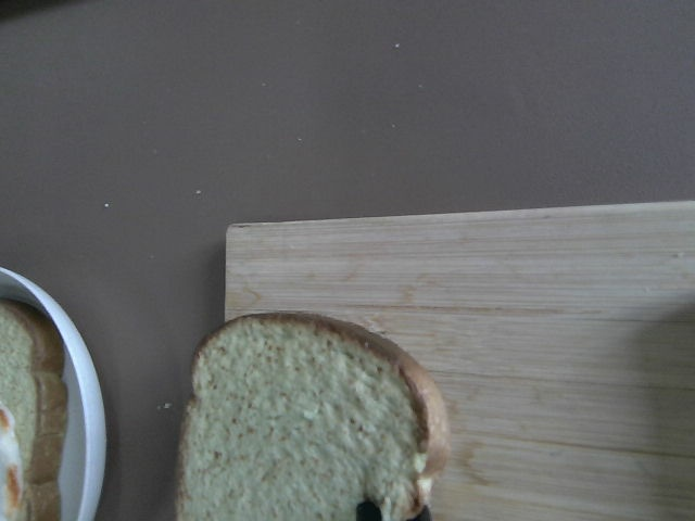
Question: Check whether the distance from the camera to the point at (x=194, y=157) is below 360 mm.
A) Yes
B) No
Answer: A

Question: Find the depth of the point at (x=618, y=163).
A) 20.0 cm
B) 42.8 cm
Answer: A

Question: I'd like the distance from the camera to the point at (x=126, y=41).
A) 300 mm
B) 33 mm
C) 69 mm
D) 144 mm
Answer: A

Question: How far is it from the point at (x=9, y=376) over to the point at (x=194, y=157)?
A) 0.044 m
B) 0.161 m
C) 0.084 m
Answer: B

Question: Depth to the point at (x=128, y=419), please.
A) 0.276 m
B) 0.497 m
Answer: A

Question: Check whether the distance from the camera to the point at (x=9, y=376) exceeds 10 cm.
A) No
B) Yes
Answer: B

